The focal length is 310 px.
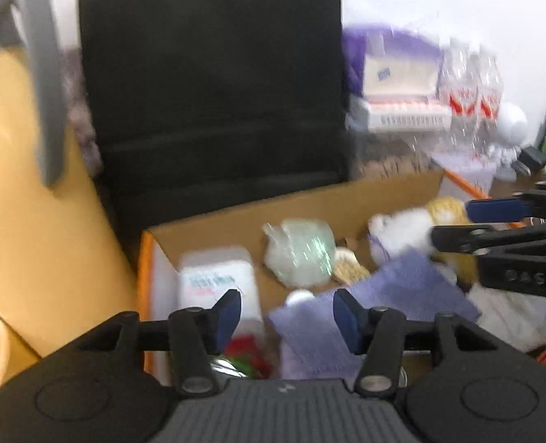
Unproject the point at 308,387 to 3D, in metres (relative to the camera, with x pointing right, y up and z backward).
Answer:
(0.007, -0.036, -0.059)

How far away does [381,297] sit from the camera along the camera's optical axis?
22.1 cm

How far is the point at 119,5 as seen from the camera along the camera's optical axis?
0.200 m

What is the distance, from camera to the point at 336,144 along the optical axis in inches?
11.95

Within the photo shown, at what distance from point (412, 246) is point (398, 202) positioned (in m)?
0.068

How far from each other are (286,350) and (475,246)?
0.133 m

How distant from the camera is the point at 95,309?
19.8 cm

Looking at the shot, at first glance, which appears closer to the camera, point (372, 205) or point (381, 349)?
point (381, 349)

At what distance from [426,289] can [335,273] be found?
3.32 inches

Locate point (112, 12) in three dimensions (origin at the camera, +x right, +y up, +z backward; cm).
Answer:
(-15.1, 19.1, -20.2)

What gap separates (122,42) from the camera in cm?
22.1

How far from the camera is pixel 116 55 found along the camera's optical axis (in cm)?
22.7

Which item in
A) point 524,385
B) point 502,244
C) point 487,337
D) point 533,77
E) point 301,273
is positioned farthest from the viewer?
point 533,77

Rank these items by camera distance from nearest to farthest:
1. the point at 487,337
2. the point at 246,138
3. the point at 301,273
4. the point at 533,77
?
the point at 487,337
the point at 301,273
the point at 246,138
the point at 533,77

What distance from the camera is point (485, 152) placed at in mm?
434

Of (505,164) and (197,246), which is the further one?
(505,164)

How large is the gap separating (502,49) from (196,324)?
0.581 m

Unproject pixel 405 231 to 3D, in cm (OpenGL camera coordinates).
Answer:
(12.1, -1.0, -26.0)

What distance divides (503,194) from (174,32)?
0.498 metres

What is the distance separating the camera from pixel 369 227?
11.21 inches

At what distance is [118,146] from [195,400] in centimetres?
28.5

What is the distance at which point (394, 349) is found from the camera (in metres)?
0.072

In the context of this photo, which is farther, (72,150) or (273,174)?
(273,174)
